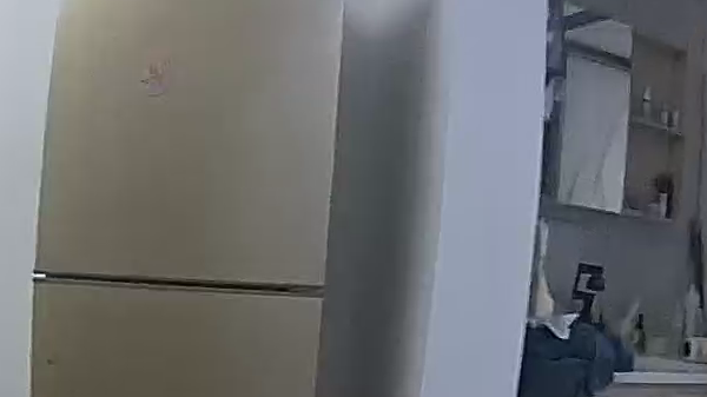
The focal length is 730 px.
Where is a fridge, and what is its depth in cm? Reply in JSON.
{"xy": [178, 277], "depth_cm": 125.9}
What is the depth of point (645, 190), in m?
2.05
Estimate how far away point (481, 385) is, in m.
1.51
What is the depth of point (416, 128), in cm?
157.5
